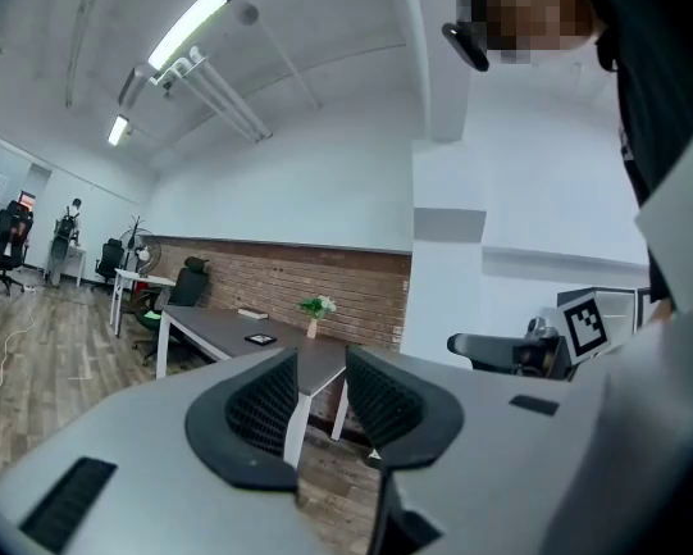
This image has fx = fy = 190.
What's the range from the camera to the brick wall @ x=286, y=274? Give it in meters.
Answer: 1.68 m
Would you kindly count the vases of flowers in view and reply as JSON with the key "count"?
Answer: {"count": 1}
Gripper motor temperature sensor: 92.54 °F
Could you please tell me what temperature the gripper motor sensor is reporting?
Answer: The gripper motor temperature sensor reads 92.54 °F.
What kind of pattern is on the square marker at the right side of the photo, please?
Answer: Black and white blocky squares
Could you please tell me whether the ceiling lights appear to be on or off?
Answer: They are on.
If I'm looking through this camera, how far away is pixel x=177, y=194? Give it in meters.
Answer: 2.57 m
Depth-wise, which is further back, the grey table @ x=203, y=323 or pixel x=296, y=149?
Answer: pixel x=296, y=149
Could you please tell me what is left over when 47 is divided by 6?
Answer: The remainder is 5 when 47 is divided by 6.
